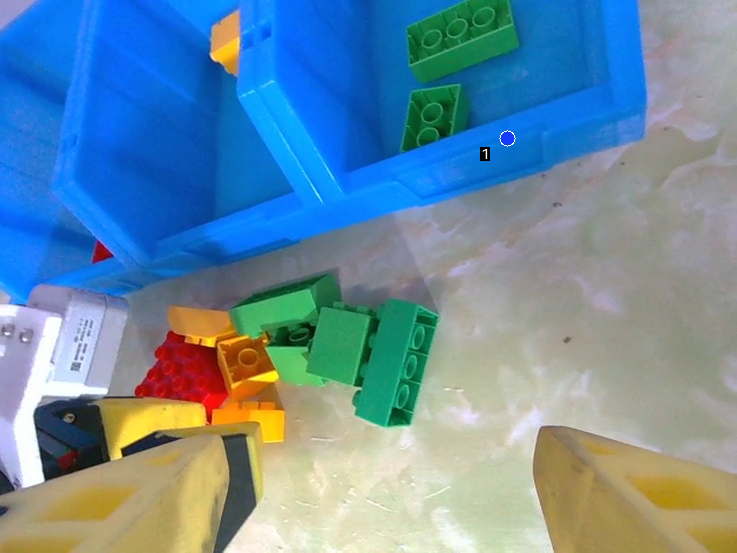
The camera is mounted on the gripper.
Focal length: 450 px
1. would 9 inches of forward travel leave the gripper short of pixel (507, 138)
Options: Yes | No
No
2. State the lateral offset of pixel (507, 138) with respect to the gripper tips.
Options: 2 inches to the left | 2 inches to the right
2 inches to the right
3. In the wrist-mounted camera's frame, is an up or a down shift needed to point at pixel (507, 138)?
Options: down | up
up
